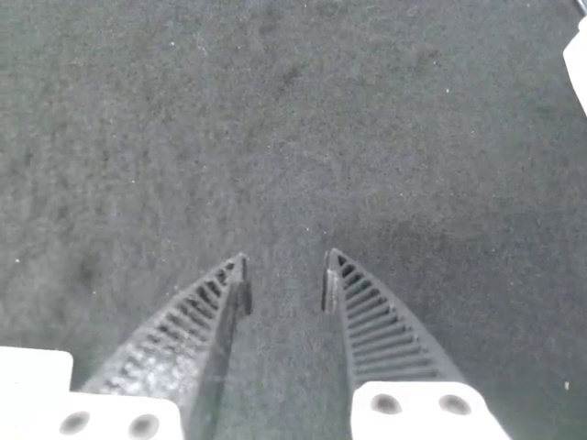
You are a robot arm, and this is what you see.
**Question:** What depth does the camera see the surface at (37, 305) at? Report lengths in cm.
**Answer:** Approx. 16.9 cm

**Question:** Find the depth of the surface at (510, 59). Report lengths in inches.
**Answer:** Approx. 6.7 in

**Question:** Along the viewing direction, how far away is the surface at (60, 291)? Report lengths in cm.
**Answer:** Approx. 17.0 cm

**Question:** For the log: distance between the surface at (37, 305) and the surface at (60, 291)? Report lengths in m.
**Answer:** Approx. 0.011 m

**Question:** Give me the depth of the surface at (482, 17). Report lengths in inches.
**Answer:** Approx. 6.9 in

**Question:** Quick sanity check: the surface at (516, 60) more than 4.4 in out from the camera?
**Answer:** Yes

